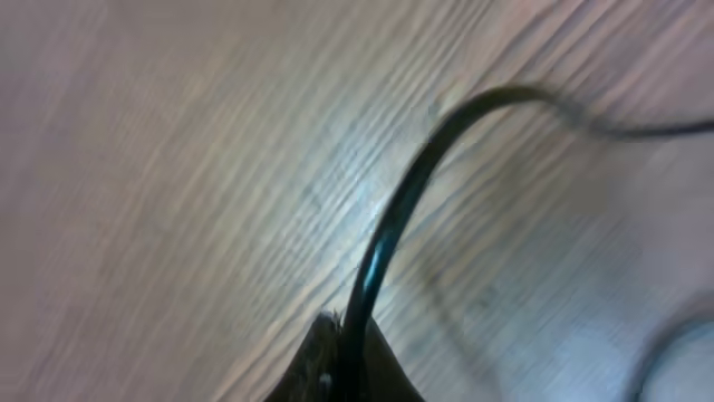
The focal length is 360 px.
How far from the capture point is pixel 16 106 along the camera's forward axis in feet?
0.839

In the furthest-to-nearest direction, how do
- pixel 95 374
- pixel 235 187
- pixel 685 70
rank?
pixel 95 374, pixel 235 187, pixel 685 70

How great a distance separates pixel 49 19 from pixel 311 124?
0.671 ft

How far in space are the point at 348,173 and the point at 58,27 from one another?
0.744ft

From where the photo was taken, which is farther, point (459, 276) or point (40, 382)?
point (40, 382)

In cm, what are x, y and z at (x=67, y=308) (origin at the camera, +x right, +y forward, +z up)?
(-20.2, 25.3, -7.7)

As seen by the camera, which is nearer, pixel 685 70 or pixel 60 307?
pixel 685 70

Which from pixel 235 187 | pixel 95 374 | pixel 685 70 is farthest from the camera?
pixel 95 374

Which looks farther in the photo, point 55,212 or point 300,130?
point 55,212

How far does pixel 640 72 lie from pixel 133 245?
302 millimetres

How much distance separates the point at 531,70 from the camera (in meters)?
0.178

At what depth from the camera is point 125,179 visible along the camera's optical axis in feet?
0.777

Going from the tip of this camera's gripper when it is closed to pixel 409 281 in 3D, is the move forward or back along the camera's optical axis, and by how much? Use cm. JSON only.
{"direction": "forward", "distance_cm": 10.2}

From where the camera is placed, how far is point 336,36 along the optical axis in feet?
0.656

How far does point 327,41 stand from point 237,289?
155mm

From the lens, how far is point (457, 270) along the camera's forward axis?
0.625 ft

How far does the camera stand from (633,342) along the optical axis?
17.3 centimetres

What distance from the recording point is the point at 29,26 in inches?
9.83

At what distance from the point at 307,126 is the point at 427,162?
0.071 meters

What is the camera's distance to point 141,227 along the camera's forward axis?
0.236m

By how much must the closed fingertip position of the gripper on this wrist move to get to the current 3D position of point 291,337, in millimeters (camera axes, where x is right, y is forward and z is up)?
(-37, 120, -47)

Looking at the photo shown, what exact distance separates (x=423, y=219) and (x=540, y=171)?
0.063 m

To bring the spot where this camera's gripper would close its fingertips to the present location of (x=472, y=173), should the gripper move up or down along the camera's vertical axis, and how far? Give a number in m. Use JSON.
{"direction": "up", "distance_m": 0.048}

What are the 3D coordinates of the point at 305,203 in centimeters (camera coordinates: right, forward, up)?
(-2.8, 20.9, -0.3)

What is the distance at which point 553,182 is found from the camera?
0.178m

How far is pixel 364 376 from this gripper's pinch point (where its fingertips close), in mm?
32

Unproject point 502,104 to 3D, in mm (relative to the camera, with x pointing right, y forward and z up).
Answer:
(75, 182, 48)
